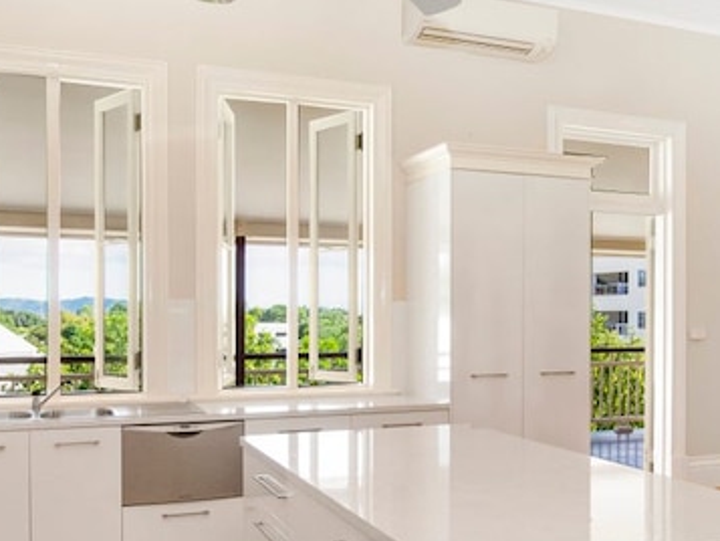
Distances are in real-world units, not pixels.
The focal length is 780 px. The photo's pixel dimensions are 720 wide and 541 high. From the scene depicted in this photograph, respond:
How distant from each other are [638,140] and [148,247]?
3.43m

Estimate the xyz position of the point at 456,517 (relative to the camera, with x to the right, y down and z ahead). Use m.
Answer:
(0.22, 0.56, 1.72)

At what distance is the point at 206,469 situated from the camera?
12.2ft

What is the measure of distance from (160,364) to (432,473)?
237 cm

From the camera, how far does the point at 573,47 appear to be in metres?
5.30

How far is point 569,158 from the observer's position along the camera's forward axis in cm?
455

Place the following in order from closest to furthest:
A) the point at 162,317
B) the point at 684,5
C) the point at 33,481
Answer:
the point at 33,481 → the point at 162,317 → the point at 684,5

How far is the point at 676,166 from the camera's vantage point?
18.1 ft

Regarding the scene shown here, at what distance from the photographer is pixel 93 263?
429 cm

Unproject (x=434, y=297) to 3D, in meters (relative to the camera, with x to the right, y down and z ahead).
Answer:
(0.43, 0.16, 4.39)

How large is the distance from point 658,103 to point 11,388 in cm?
456

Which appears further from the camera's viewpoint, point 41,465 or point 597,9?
point 597,9

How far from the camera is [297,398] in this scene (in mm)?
4386

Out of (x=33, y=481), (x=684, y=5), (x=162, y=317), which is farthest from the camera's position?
(x=684, y=5)

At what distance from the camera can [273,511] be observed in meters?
2.51

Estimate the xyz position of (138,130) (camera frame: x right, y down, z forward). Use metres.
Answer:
(-1.18, -0.74, 4.31)

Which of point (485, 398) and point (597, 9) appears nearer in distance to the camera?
point (485, 398)

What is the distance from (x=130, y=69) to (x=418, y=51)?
5.59 feet

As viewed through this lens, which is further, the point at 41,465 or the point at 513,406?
the point at 513,406

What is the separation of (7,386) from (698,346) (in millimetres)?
4537

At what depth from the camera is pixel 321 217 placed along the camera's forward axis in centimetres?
476

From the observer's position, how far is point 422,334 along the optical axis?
4.54 metres

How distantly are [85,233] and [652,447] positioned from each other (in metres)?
4.11
